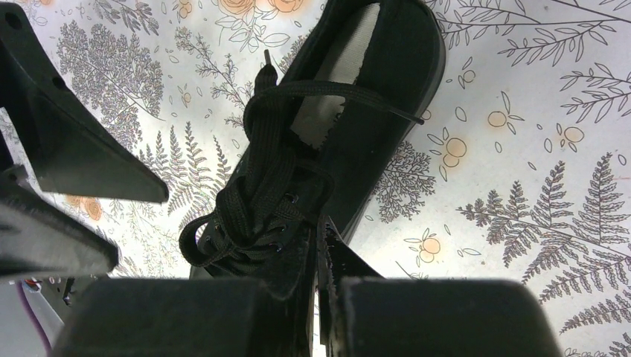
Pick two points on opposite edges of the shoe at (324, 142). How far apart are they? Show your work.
True span ≈ 7.8 cm
Edge pixels: (246, 107), (383, 169)
Span in the image = √((383 − 246)² + (169 − 107)²) = 150 px
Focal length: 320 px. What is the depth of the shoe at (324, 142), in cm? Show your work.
Distance = focal length × true span ÷ span in the image = 320 × 7.8 ÷ 150 = 16.6 cm
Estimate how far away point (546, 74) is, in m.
0.152
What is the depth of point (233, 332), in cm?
3.1
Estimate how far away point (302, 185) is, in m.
0.173
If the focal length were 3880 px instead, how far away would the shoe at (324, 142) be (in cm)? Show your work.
Distance = focal length × true span ÷ span in the image = 3880 × 7.8 ÷ 150 = 201.8 cm
